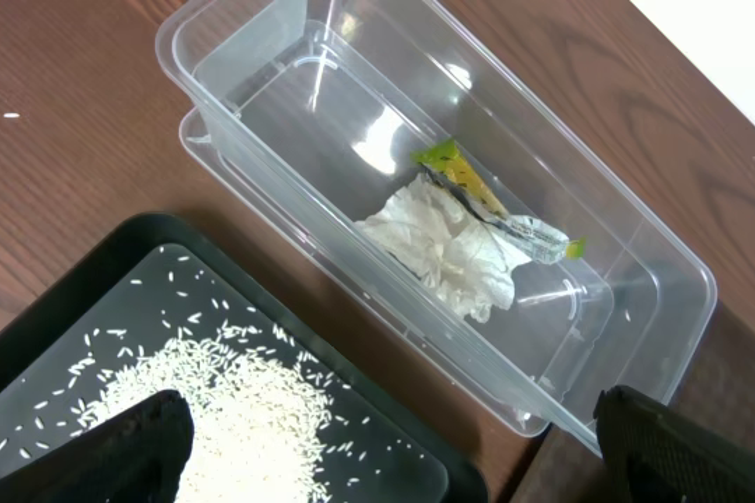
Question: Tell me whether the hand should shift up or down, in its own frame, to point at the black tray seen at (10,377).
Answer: down

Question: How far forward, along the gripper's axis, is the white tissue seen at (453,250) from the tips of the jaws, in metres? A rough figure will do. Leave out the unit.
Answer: 0.20

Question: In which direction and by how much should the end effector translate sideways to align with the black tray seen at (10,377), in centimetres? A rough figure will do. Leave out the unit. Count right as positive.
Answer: -21

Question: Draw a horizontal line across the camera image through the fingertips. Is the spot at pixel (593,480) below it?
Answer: yes

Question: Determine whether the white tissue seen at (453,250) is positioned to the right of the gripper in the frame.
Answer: yes

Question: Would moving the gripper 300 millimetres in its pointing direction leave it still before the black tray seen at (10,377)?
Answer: no

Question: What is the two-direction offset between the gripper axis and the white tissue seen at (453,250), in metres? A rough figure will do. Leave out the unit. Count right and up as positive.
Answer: 0.04, -0.06

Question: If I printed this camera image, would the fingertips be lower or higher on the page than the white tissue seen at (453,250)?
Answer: lower

